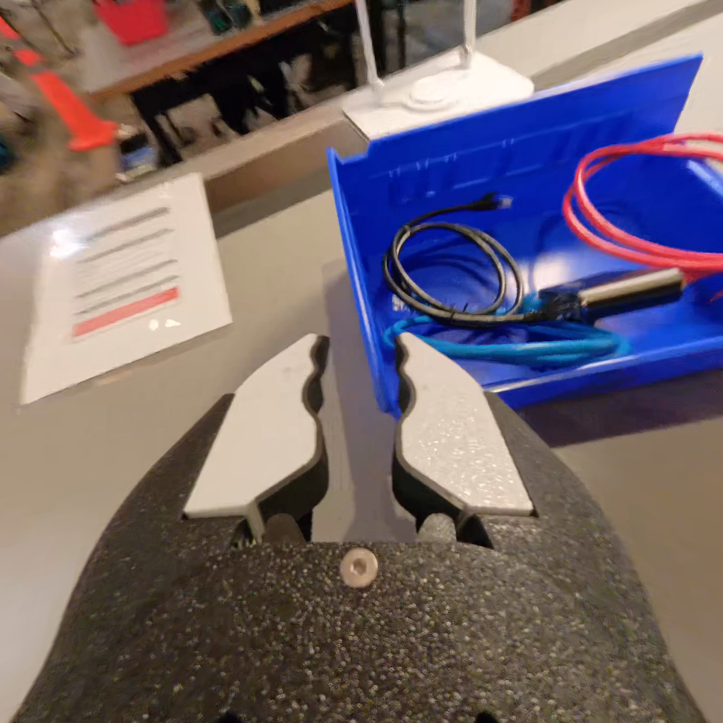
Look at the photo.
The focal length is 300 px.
1. Judging from the image, how far is the beige table at pixel (273,242) from the spot at (270,210)?
That's roughly 2.2 inches.
2. Please tell me the depth of the spot at (541,504) as seen from the camera.
Looks like 2.5 inches.
3. Depth of the spot at (182,250) minus depth of the spot at (19,591)?
About 5.5 inches.
4. how far away is the spot at (270,210) from the camera in this shot
14.6 inches or so.
5. Distance from the spot at (52,525) to the spot at (627,460)?
Just about 16.8 inches.
